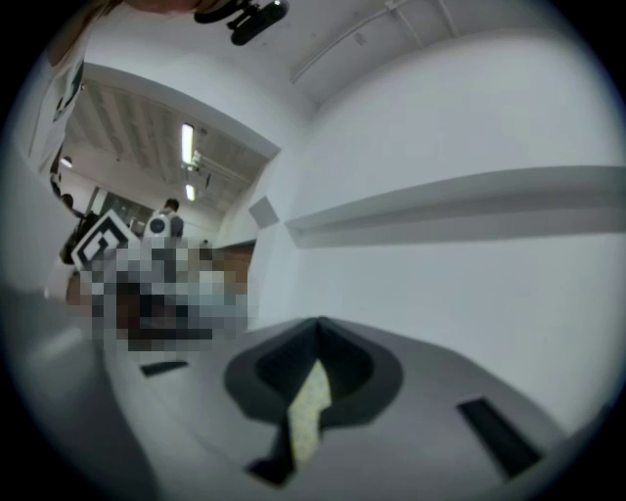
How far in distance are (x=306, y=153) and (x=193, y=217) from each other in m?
5.886

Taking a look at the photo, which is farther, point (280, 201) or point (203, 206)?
point (203, 206)

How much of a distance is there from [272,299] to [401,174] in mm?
962

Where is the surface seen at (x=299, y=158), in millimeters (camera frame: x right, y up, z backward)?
(-135, 768, -1162)

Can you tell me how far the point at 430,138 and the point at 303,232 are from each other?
2.939 ft

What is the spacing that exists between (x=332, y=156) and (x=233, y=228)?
106.56 inches

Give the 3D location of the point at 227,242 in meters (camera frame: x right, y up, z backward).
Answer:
(-1.928, 0.102, -2.960)

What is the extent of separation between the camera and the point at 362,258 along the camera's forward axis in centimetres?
65.7

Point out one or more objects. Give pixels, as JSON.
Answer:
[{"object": "pale speckled strip", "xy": [308, 412]}]

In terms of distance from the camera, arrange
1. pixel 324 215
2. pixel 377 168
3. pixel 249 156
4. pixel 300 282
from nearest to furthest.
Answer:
1. pixel 377 168
2. pixel 324 215
3. pixel 300 282
4. pixel 249 156

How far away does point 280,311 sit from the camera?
0.937 metres

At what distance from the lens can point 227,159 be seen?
2.602 metres

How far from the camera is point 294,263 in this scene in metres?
1.035

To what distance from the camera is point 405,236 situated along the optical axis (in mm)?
533

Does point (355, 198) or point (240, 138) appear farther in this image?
point (240, 138)

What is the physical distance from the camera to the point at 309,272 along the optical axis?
89.8 cm

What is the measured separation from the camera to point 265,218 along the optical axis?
1120mm

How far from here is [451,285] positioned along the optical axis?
371 mm
